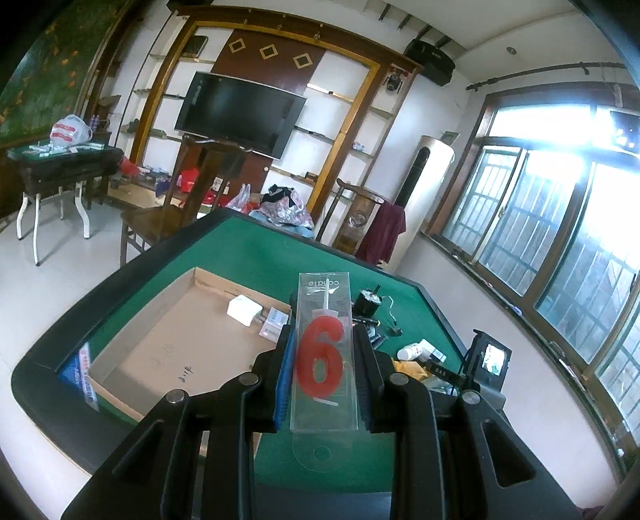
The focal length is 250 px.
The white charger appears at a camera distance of 38.7 centimetres.
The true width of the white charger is 5.1 centimetres.
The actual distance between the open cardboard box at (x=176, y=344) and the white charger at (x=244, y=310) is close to 13.0 centimetres.
